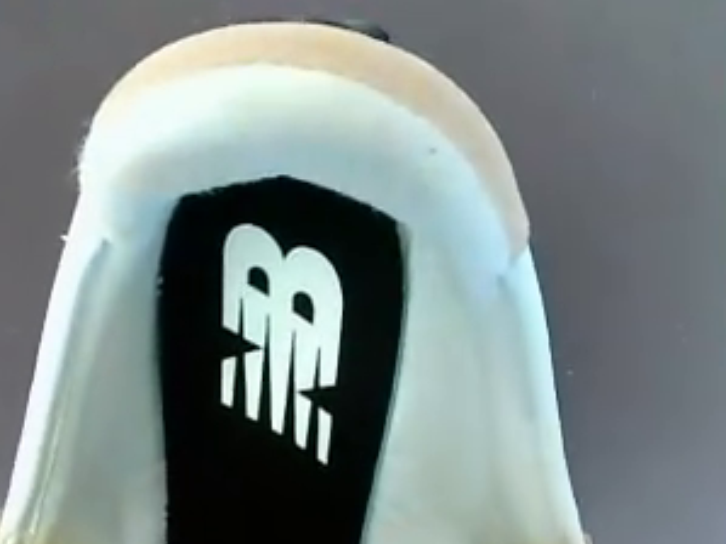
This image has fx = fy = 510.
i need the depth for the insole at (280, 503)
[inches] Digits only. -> 4.9
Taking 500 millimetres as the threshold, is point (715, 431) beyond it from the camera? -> no
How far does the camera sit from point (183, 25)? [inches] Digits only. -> 6.0
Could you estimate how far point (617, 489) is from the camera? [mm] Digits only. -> 178
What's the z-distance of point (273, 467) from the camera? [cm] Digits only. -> 12.4
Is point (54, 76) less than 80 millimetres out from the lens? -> no
